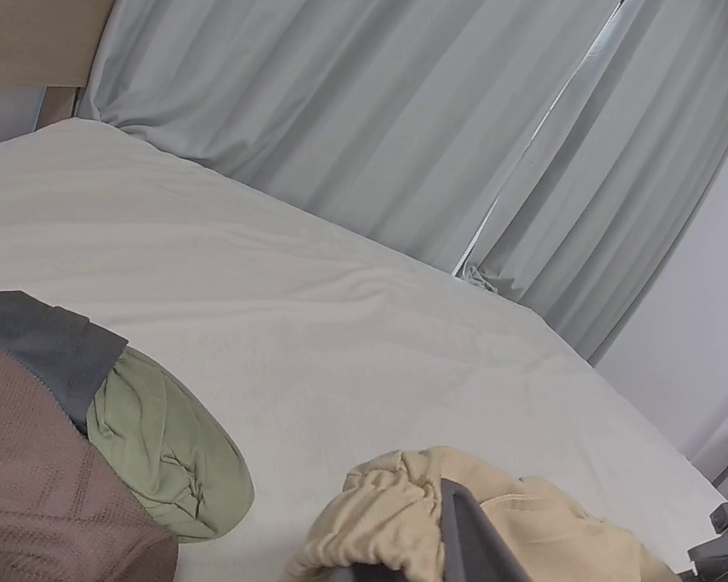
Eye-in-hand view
The depth at point 588,355 is 71.7 in.
Between point 140,163 and point 414,141, the greater distance from the camera belongs to point 414,141.
Point 625,417 sits 31.5 in from the camera.
Of point 324,359 and point 667,324, the more remote from the camera is point 667,324.
Point 414,141 lies at a distance from point 588,355 of about 65.9 in.
The distance from point 140,163 to point 209,360 is 25.4 in.
The Euclidean distance from point 324,359 to point 625,417 measures 37.0 in.
In this image, the depth of point 209,360 is roughly 13.4 in.
